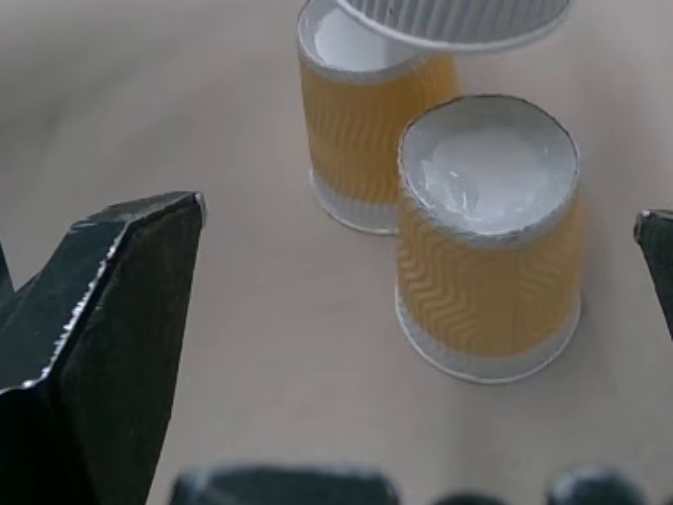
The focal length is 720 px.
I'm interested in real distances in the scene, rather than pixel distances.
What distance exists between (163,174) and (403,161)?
168 mm

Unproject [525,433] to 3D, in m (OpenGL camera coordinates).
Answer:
(0.066, -0.062, -0.249)

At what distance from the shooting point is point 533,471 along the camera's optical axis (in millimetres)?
243

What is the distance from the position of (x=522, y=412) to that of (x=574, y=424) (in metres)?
0.018

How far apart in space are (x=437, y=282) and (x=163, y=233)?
0.142 metres

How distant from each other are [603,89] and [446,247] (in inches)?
6.80

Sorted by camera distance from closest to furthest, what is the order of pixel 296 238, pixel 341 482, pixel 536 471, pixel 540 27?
1. pixel 341 482
2. pixel 540 27
3. pixel 536 471
4. pixel 296 238

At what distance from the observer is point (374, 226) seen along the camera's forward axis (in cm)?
29.6

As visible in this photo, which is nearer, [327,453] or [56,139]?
[327,453]

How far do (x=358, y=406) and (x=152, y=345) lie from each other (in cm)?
19.2

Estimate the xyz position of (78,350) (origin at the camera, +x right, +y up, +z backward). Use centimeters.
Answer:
(-2.2, -0.8, -6.2)

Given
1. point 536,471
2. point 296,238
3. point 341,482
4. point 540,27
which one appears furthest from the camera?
point 296,238

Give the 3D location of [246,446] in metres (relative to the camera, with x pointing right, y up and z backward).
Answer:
(-0.032, -0.068, -0.262)

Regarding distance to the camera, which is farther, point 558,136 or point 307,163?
point 307,163

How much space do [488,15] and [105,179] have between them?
22.8 cm

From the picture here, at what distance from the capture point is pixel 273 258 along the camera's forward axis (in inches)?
11.91

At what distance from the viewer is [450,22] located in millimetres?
170

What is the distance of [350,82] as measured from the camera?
0.233 m

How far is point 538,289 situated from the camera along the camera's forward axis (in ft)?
0.688

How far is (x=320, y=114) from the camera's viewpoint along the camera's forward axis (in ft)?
0.832

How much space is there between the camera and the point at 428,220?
0.652ft

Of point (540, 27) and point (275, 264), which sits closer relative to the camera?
point (540, 27)

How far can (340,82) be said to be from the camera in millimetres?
235
